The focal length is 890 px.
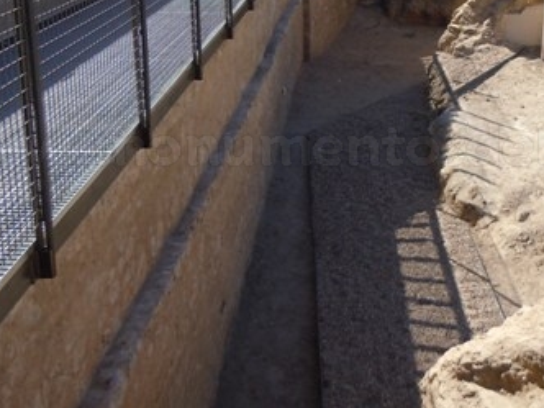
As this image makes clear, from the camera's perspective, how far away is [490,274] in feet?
30.7

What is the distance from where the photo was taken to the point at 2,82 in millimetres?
3827

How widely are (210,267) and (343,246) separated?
2.44 m

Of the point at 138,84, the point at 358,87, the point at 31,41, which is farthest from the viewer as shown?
the point at 358,87

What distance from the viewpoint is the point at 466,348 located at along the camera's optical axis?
4.75 m

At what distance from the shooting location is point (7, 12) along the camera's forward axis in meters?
3.67

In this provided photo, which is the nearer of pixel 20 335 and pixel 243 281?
pixel 20 335

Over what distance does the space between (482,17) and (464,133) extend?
140 inches

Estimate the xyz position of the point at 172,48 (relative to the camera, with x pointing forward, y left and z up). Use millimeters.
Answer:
(6711, 737, 1164)

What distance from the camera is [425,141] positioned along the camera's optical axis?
12.5m

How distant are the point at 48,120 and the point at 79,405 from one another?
145cm

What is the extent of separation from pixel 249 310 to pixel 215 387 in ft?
4.38

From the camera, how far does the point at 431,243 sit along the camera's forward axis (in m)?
9.83

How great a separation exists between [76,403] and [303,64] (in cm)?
1246

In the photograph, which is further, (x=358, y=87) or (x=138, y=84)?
(x=358, y=87)

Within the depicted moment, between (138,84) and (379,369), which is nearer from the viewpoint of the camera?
(138,84)

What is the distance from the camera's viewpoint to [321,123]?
44.6 ft

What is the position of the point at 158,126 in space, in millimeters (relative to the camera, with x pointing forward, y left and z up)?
(6039, 755, 517)

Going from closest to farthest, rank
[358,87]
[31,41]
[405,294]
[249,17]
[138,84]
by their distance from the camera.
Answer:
[31,41] → [138,84] → [405,294] → [249,17] → [358,87]

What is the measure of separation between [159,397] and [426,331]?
3.09m

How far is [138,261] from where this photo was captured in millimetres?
5752

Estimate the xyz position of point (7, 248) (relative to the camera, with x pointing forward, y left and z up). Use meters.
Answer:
(3.75, 1.06, -0.17)

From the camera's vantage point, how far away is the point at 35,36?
12.1 ft
